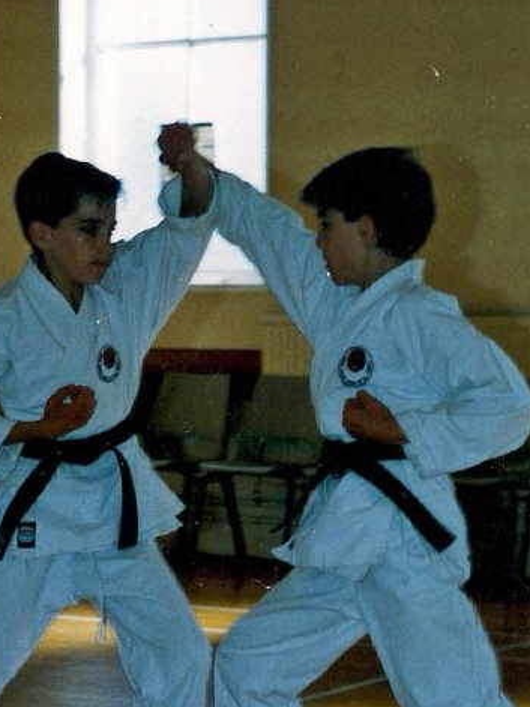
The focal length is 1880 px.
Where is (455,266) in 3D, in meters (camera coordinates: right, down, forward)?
(0.79, -0.36, 7.78)

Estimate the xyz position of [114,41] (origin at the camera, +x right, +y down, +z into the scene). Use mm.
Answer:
(-694, -1442, 8724)

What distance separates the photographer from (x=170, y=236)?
10.2 feet

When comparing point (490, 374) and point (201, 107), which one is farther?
point (201, 107)

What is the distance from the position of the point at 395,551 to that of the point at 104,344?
26.6 inches

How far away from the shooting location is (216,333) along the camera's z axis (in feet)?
27.4

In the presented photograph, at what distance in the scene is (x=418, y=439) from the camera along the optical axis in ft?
8.34

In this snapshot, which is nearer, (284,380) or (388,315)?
(388,315)

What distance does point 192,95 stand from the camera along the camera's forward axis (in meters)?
8.56

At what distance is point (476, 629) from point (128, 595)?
26.9 inches

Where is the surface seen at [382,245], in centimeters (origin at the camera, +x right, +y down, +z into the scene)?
(17, -16, 272)

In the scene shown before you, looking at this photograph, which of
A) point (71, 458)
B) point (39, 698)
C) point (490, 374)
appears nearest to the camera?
point (490, 374)

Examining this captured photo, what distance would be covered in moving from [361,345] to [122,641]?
0.75 metres

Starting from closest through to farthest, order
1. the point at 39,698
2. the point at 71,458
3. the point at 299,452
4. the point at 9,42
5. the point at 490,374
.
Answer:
the point at 490,374
the point at 71,458
the point at 39,698
the point at 299,452
the point at 9,42

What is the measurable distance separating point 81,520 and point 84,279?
385 millimetres

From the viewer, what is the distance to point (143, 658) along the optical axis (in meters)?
3.05

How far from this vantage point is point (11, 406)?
306 cm

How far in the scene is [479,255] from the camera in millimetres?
7718

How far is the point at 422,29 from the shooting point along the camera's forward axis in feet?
25.7

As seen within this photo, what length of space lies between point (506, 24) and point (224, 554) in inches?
98.6

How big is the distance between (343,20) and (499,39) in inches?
28.9

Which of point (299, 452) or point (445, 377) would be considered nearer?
point (445, 377)

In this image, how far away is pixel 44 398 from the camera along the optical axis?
9.91 ft
